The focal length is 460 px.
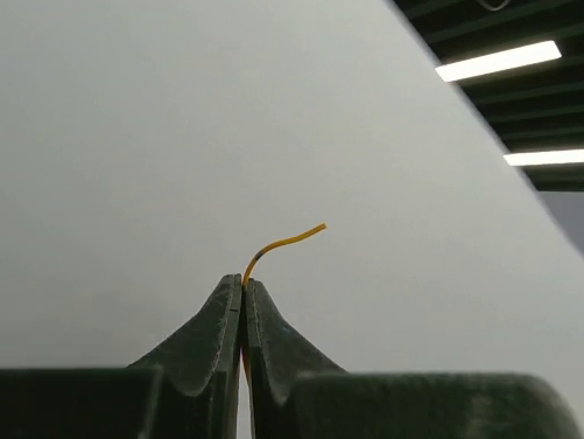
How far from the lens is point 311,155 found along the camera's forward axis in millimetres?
302

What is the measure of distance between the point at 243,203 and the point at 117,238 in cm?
7.7

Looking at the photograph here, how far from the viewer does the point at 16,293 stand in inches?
7.62

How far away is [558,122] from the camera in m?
1.987

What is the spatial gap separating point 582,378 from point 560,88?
157.6 cm

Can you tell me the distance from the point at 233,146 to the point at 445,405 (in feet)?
0.805

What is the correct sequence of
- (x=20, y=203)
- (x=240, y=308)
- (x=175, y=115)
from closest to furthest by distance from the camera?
1. (x=240, y=308)
2. (x=20, y=203)
3. (x=175, y=115)

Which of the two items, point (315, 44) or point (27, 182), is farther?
point (315, 44)

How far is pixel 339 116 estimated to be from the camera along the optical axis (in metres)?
0.318

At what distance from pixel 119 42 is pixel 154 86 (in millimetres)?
28

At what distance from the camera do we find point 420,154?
36.0 centimetres

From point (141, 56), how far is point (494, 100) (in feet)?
6.555

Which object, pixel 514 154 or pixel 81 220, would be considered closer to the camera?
pixel 81 220

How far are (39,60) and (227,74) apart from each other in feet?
0.338

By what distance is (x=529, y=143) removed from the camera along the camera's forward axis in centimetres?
218.5

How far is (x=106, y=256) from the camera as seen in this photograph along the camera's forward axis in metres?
0.218

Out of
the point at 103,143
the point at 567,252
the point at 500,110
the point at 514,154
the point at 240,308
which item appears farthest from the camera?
the point at 514,154

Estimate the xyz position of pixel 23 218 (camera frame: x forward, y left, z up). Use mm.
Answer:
(196, 121, 0)

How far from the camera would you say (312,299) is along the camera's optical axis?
29.4cm

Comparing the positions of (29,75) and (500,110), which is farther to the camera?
(500,110)

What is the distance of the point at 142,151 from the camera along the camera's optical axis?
0.764 ft

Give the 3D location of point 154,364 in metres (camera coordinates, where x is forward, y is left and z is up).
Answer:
(0.033, 0.010, -0.011)

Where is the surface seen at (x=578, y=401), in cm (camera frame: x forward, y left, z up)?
(47.7, -28.5, -18.1)
